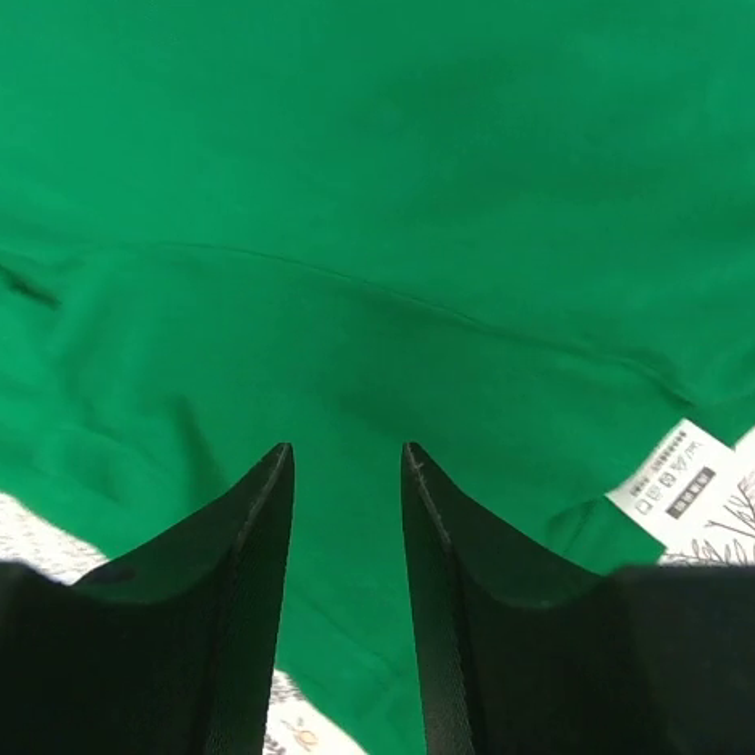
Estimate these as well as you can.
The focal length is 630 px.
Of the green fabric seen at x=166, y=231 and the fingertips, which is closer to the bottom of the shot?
the fingertips
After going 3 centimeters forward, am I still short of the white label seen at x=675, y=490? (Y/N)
N
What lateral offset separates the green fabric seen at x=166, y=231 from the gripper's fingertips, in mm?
left: 57 millimeters
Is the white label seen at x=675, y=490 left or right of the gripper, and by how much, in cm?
right: 9.5 centimeters
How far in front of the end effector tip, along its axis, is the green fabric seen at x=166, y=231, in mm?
79 millimeters
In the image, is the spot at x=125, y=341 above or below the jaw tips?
above
